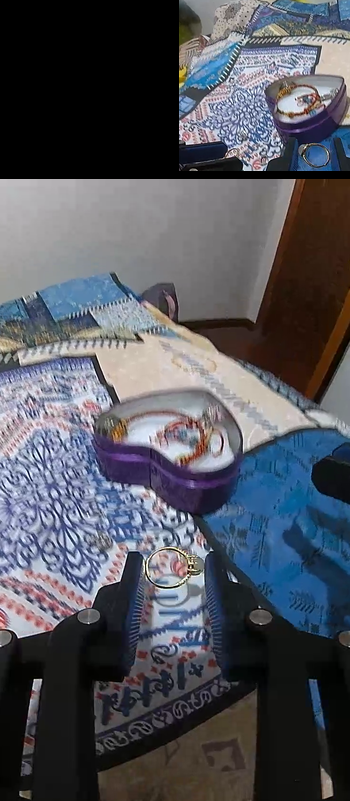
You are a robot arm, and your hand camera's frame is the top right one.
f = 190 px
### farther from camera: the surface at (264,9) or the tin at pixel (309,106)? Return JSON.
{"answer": "surface at (264,9)"}

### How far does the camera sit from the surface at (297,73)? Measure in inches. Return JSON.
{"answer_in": 12.2}

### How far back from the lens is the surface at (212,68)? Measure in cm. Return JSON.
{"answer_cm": 39.7}

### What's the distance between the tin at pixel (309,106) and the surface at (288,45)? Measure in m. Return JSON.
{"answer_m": 0.197}

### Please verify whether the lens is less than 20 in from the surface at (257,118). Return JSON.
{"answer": true}

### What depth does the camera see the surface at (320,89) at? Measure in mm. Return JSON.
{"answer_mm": 225}

